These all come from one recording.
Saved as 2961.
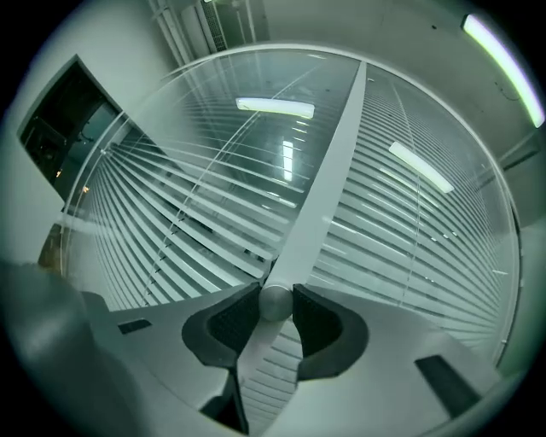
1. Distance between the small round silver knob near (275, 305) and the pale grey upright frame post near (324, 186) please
~11.1 cm
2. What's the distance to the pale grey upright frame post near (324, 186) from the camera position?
~11.3 cm
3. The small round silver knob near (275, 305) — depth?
~9.4 cm
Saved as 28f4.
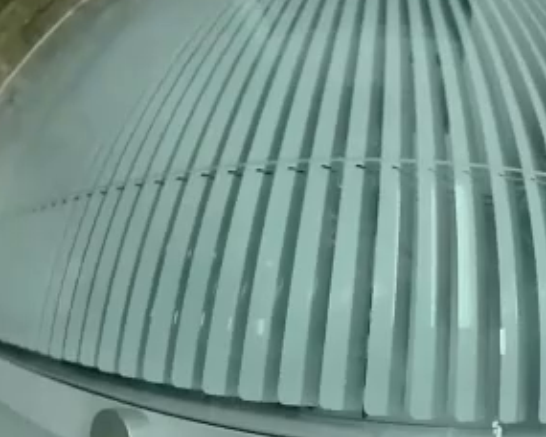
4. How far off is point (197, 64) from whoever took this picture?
~31.7 cm
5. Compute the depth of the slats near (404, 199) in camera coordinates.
~15.6 cm
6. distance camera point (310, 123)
~21.2 cm
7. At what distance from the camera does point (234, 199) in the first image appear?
~15.9 cm
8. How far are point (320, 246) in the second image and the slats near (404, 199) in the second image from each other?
~5.5 cm
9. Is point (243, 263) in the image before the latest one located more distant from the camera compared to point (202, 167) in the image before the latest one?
No
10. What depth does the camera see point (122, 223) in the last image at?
~23.1 cm
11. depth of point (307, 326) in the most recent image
~13.8 cm
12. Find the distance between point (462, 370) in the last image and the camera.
~9.9 cm
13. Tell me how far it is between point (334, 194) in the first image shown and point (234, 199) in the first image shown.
~11.7 cm
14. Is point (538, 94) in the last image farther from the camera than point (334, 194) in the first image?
Yes
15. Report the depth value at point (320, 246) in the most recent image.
~15.9 cm
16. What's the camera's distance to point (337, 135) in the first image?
~12.0 cm
